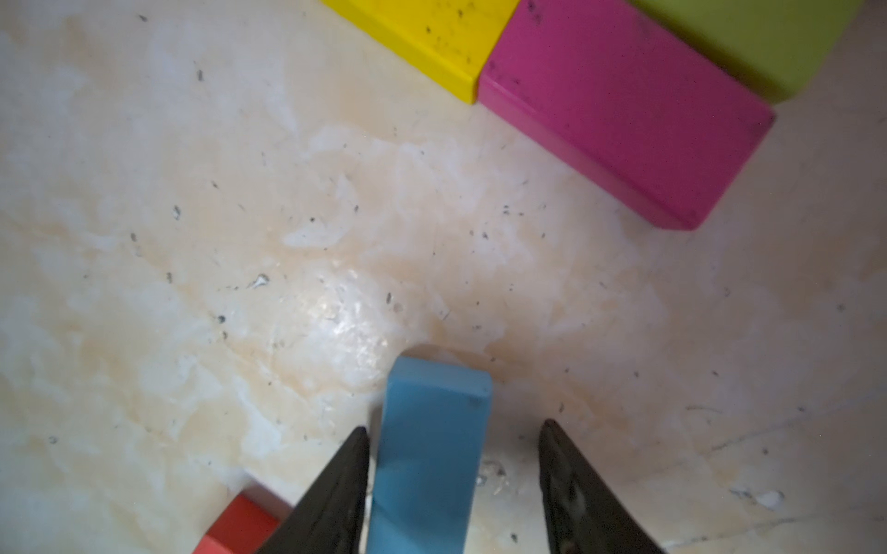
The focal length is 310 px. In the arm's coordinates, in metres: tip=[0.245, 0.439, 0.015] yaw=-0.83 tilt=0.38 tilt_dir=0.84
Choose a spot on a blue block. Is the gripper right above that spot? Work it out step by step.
Blue block: pixel (431, 450)
Spot straight below the gripper: (446, 450)
Offset right in the picture ~ -0.004 m
Offset up in the picture ~ 0.008 m
Picture right, in the arm's axes = (cos(yaw), sin(yaw)) = (cos(-0.83), sin(-0.83)) = (0.675, -0.738)
Picture up, in the arm's axes = (-sin(yaw), cos(yaw)) = (0.738, 0.675)
Move = offset right * picture right + offset up * picture up = -0.004 * (0.675, -0.738) + 0.008 * (0.738, 0.675) = (0.003, 0.008) m
Target = tip + move = (0.245, 0.439) + (0.003, 0.008) = (0.248, 0.447) m
Length of the move = sqrt(0.003**2 + 0.008**2) = 0.009 m
Lined up (within 0.02 m)? 0.009 < 0.02, so yes
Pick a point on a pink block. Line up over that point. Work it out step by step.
Pink block: pixel (623, 110)
Spot straight below the gripper: (446, 450)
Offset right in the picture ~ 0.039 m
Offset up in the picture ~ 0.087 m
Picture right, in the arm's axes = (cos(yaw), sin(yaw)) = (cos(-0.83), sin(-0.83)) = (0.675, -0.738)
Picture up, in the arm's axes = (-sin(yaw), cos(yaw)) = (0.738, 0.675)
Move = offset right * picture right + offset up * picture up = 0.039 * (0.675, -0.738) + 0.087 * (0.738, 0.675) = (0.091, 0.030) m
Target = tip + move = (0.245, 0.439) + (0.091, 0.030) = (0.336, 0.469) m
Length of the move = sqrt(0.091**2 + 0.030**2) = 0.096 m
Lined up to begin with (within 0.02 m)? 0.096 >= 0.02, so no
